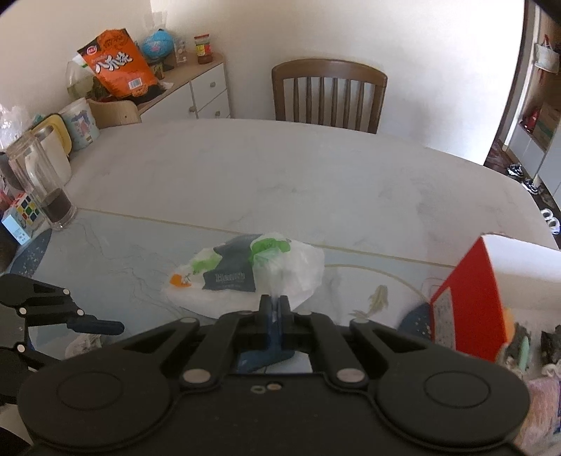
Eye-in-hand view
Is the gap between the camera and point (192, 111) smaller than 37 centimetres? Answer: No.
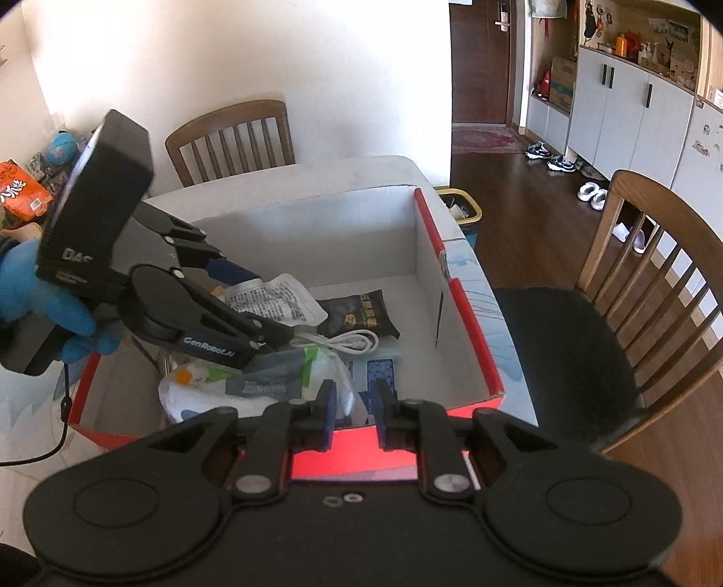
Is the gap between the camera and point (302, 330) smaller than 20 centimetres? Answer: No.
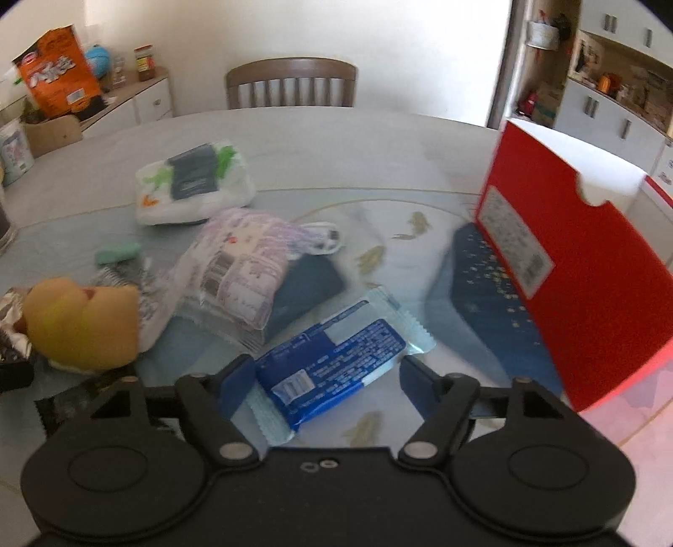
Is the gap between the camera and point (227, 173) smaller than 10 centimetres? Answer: No.
